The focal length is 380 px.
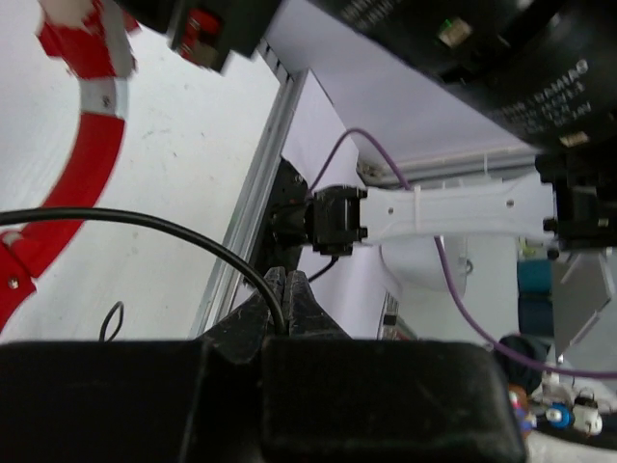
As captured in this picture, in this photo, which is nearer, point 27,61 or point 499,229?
point 27,61

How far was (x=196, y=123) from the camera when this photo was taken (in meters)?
0.438

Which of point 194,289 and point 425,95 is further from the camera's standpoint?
point 425,95

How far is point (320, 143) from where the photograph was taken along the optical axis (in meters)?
0.678

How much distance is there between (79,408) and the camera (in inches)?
1.22

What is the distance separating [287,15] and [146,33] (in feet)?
0.832

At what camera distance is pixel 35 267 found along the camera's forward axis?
131 millimetres

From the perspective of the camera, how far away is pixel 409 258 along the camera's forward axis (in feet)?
2.803

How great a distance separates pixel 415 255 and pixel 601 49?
77.2 centimetres

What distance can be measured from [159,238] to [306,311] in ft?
1.065

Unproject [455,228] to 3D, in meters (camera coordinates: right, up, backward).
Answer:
(0.165, 0.008, -0.404)

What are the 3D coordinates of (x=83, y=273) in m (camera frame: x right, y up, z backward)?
(-0.186, -0.033, -0.321)

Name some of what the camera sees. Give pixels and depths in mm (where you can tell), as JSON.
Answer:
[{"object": "red headband", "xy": [92, 145], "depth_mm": 132}, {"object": "thin black cable", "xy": [145, 224]}]

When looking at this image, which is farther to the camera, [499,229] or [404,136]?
[404,136]

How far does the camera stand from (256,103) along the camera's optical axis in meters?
0.536

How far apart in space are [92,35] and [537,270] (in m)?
2.427

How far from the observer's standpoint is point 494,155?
0.722 m

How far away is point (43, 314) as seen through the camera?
29.3cm
